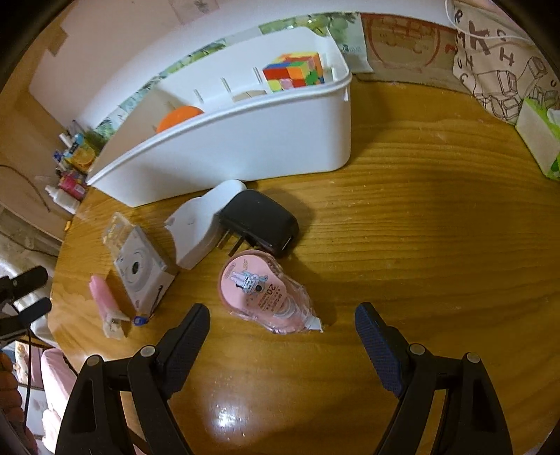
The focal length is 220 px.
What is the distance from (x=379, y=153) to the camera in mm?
169

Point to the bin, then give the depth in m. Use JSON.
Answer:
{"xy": [245, 139], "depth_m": 0.140}

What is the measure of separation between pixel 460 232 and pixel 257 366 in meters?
0.181

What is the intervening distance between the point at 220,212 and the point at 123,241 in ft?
0.469

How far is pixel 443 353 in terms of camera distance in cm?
10.1

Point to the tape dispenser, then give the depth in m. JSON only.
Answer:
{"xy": [264, 292], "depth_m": 0.135}

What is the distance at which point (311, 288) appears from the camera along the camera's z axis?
0.146 m

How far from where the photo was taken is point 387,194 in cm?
15.4

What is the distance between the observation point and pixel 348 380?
0.116 meters

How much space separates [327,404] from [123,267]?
23.0 cm

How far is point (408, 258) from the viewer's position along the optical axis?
0.434 feet

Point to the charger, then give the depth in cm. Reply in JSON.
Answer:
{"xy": [261, 221], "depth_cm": 14.9}

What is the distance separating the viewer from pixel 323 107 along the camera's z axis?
4.23 inches

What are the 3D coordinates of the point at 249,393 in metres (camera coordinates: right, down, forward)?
(-0.025, 0.106, 0.129)

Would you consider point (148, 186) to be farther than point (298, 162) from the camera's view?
Yes

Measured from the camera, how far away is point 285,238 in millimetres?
145

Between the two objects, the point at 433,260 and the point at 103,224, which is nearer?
the point at 433,260

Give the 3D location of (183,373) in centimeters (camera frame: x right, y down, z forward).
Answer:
(-4.2, 5.3, 7.2)

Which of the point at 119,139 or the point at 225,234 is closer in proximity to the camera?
the point at 225,234

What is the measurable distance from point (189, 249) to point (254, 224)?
62 mm
